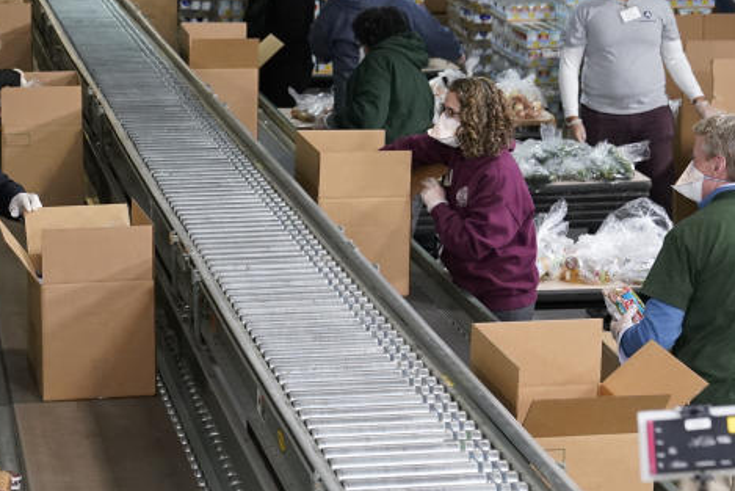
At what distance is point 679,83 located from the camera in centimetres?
737

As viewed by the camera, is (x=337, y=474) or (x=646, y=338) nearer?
(x=337, y=474)

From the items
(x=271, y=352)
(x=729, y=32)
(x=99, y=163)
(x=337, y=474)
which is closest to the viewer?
(x=337, y=474)

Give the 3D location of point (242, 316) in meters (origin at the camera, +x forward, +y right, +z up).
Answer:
(3.66, -0.27, -0.15)

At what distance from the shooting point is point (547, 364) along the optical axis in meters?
3.53

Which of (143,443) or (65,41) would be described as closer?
(143,443)

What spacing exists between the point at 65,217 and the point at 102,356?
422 millimetres

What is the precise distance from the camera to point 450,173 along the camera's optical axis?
5239 millimetres

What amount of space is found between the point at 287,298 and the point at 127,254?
0.54 m

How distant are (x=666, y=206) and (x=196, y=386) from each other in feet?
13.0

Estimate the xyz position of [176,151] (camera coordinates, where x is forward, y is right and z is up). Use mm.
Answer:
(5035, -563, 277)

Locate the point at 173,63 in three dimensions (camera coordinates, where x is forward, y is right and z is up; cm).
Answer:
(639, -73, 68)

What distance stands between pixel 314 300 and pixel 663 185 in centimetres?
402

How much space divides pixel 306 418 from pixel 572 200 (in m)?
3.74

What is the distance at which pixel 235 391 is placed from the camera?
3560 mm

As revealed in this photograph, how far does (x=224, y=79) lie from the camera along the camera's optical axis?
6531mm

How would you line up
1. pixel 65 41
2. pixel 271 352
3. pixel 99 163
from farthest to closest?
pixel 65 41 > pixel 99 163 > pixel 271 352

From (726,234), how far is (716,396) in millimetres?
408

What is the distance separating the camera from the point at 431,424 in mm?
3168

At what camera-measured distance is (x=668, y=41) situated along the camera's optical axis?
7.38 metres

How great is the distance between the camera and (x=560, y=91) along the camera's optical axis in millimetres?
7651

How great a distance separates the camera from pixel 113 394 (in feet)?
13.9

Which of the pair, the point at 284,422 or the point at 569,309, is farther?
the point at 569,309
